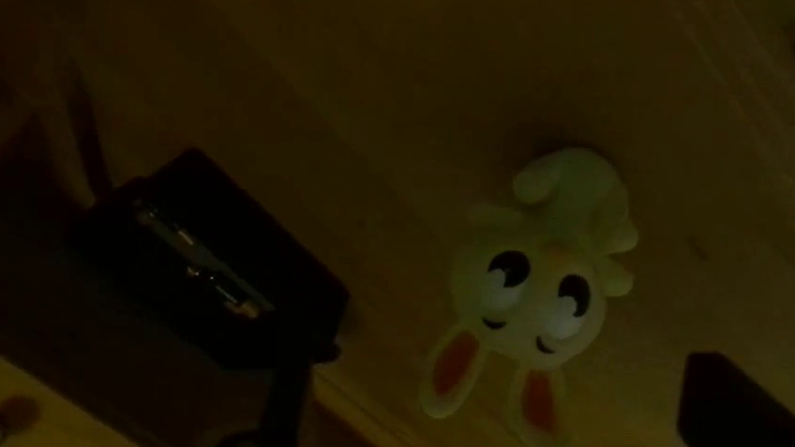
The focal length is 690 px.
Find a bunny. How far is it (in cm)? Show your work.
Position in the image: (542, 277)
Edges: (452, 270), (603, 322)
Size in pixels = sqrt((603 - 452)**2 + (322 - 270)**2) = 160 px
Real size ~ 5.7 cm
Depth = focal length * real size / size in pixels = 690 * 5.7 / 160 = 24.6 cm
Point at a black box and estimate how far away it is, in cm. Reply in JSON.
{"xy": [218, 258], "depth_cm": 42.2}
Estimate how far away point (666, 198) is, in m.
0.294
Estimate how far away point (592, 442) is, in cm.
50.7
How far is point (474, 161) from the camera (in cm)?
32.9
